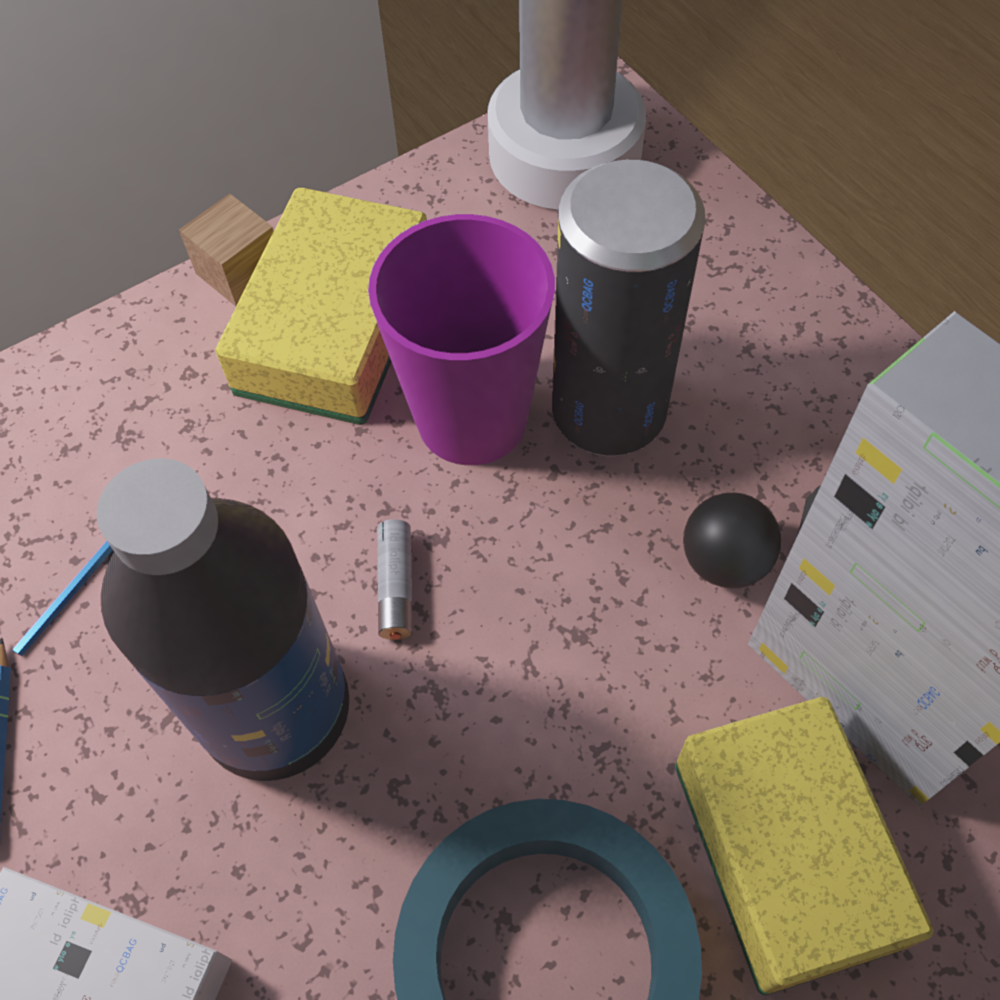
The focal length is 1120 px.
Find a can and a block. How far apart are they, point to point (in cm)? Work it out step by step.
Can: at (622, 302), depth ≈ 40.8 cm
Block: at (226, 245), depth ≈ 53.1 cm
Gap across the image ≈ 18.1 cm
Depth gap = 53.1 - 40.8 = 12.3 cm
Distance = √(gap across the image² + depth gap²) = √(18.1² + 12.3²) = 21.9 cm
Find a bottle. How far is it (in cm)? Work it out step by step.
Position in the image: (220, 621)
Edge pixels: (145, 680), (294, 552)
Size in pixels = √((294 - 145)² + (680 - 552)²) = 196 px
Physical size ≈ 6.0 cm
Depth = focal length · physical size / size in pixels = 1120 · 6.0 / 196 = 34.3 cm
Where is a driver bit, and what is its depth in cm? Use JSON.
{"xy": [63, 599], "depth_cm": 47.4}
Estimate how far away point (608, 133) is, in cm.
55.8
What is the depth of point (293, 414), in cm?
52.2
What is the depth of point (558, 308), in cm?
44.2
